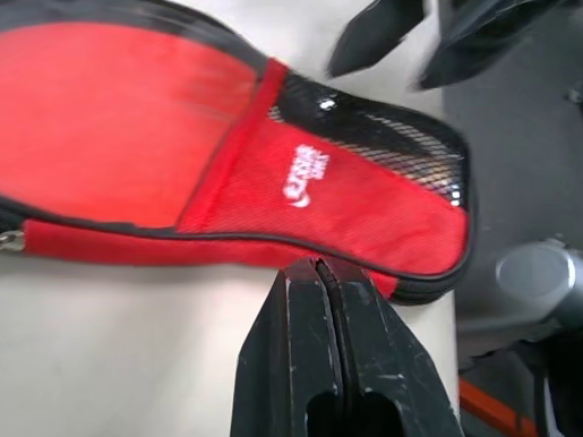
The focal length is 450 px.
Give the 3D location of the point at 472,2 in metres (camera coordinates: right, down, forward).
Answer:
(0.067, -0.080, 0.168)

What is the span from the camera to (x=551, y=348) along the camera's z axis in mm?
387

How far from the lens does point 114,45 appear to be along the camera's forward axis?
231mm

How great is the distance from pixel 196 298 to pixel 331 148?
0.095 meters

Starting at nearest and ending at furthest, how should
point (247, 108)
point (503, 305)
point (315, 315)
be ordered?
point (315, 315), point (247, 108), point (503, 305)

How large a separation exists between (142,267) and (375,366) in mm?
144

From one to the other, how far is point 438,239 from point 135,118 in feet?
0.502

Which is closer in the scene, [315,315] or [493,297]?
[315,315]

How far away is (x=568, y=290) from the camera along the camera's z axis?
0.354m

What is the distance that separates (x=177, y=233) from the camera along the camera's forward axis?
0.172 metres

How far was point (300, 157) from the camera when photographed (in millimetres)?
206

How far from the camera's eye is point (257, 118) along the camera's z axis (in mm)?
219

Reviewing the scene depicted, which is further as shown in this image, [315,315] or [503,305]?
[503,305]

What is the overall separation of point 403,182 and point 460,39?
7.0 centimetres

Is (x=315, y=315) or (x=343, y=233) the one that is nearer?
(x=315, y=315)

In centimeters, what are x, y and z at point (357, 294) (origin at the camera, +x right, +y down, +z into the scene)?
(1.1, 1.3, 7.4)

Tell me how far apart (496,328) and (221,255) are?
32.2 centimetres

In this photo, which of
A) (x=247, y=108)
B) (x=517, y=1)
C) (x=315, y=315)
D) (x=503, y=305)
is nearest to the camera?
(x=315, y=315)

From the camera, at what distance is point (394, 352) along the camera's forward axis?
0.065 meters

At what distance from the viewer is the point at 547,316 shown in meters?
0.365

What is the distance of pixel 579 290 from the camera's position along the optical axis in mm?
352

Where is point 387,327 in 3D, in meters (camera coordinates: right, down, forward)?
(0.015, 0.017, 0.069)
